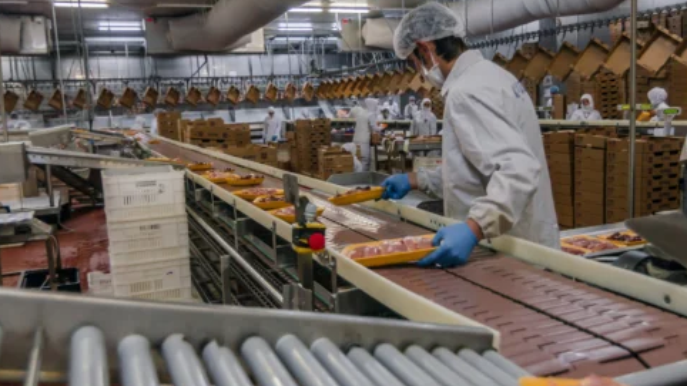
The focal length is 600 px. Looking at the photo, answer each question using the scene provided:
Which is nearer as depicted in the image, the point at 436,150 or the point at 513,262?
the point at 513,262

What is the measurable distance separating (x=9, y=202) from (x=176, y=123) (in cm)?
547

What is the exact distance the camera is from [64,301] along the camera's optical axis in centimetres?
96

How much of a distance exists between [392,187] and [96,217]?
29.0 ft

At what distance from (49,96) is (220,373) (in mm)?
18151

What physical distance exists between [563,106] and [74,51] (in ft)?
47.3

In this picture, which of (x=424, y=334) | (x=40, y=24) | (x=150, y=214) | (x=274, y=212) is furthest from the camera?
(x=40, y=24)

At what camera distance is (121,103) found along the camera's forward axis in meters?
15.3

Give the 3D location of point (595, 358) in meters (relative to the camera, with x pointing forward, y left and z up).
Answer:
(1.07, -0.45, -0.30)

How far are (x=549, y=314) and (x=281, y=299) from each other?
1500mm

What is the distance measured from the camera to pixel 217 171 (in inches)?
195

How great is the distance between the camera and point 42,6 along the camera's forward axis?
12.8 meters

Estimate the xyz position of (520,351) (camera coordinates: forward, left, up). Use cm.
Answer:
(112, -33, -30)

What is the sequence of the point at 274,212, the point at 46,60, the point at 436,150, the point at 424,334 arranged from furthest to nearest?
the point at 46,60 → the point at 436,150 → the point at 274,212 → the point at 424,334

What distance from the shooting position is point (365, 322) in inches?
42.9

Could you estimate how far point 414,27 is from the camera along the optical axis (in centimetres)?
241

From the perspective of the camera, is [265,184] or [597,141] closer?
[265,184]

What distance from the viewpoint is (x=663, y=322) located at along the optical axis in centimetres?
119

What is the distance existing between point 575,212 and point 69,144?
5.55 m

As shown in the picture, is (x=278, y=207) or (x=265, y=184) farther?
(x=265, y=184)

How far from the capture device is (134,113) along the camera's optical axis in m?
18.0

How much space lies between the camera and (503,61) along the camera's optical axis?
8.76 meters

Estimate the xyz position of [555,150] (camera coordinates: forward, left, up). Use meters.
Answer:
(6.38, -2.30, 0.46)
